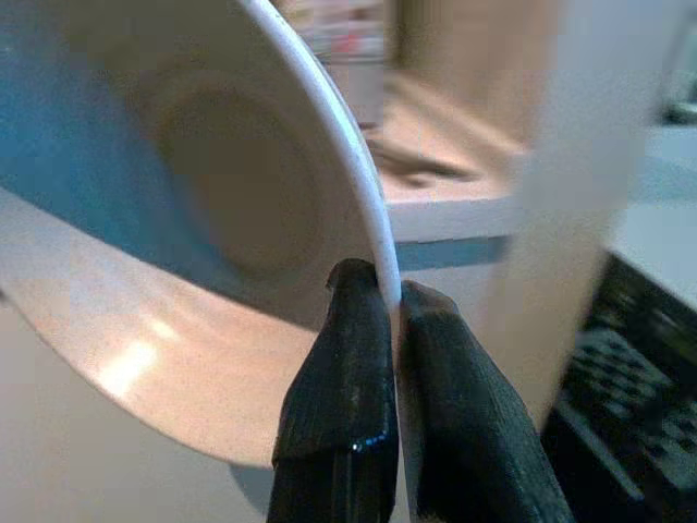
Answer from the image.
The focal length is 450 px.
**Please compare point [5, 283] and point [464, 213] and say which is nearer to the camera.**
point [5, 283]

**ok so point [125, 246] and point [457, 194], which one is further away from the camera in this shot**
point [457, 194]

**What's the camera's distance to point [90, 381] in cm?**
16.0 centimetres

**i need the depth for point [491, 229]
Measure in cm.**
37.7 centimetres

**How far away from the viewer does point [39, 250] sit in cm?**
16.2 centimetres

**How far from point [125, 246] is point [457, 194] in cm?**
26.8 centimetres

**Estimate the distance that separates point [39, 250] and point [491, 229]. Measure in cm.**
31.7 centimetres

